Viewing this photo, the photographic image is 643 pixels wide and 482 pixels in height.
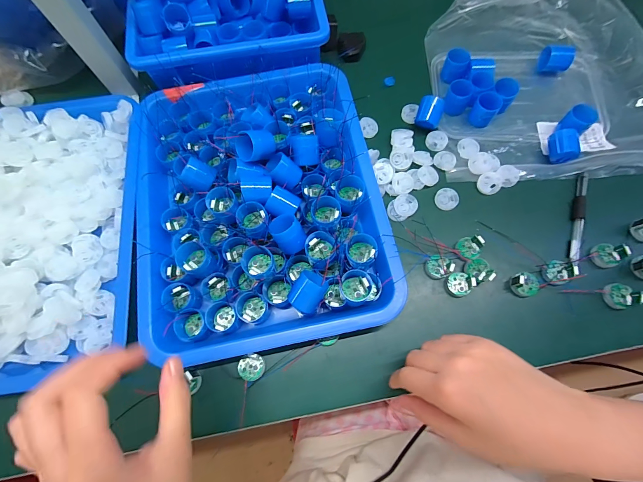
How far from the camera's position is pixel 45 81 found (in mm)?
425

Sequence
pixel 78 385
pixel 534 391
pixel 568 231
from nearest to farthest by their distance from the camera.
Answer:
pixel 78 385, pixel 534 391, pixel 568 231

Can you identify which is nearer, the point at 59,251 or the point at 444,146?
the point at 59,251

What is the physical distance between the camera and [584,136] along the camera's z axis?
1.289ft

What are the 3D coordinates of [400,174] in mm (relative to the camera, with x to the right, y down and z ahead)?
(93, -77, 362)

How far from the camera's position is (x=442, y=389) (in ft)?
0.711

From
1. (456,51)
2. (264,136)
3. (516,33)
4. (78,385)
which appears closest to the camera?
(78,385)

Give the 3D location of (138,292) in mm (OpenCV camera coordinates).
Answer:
(-183, 52, 311)

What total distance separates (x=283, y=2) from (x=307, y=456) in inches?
25.15

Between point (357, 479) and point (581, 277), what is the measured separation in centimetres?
34.9

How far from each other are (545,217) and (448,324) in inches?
6.89

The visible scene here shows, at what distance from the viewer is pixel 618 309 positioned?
31.8 centimetres

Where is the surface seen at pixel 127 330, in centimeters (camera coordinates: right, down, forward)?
(-18.6, 8.6, 29.6)

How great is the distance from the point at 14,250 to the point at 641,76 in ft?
2.497

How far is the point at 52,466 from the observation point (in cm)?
15.9

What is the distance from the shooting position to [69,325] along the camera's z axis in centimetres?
31.3

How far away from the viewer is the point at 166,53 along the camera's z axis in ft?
1.264

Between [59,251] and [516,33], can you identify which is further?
[516,33]

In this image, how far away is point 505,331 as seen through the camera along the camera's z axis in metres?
0.311

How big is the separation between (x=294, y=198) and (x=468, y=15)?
1.295ft

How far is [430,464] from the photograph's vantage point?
1.232 feet

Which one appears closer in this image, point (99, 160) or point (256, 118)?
point (256, 118)

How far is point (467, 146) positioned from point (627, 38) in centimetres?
26.2
